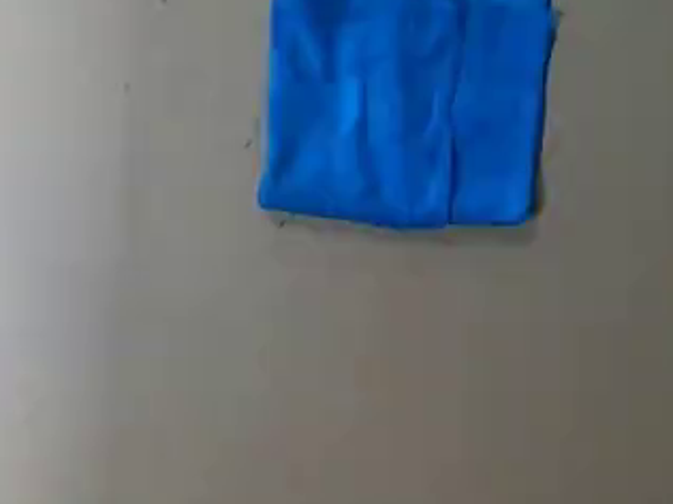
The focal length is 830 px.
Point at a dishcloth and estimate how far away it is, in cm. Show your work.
Pixel: (409, 99)
Edge pixels: (270, 53), (547, 74)
Span in the image = √((547 - 270)² + (74 - 53)²) = 278 px
Actual span ≈ 17.1 cm
Distance = focal length × actual span / span in the image = 830 × 17.1 / 278 = 51.1 cm
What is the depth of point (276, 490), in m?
0.58
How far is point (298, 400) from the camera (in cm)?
56.6
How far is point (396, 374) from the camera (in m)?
0.56
